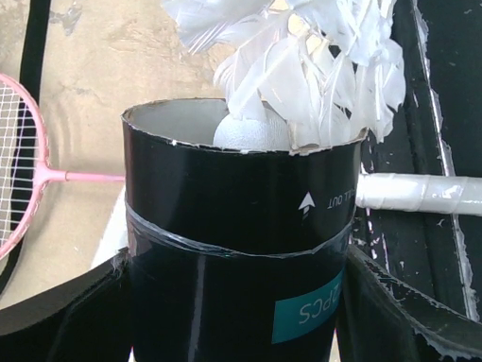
Current distance from fingertips to the black tube in metres? A rough figure will do. Leave out the unit.
0.06
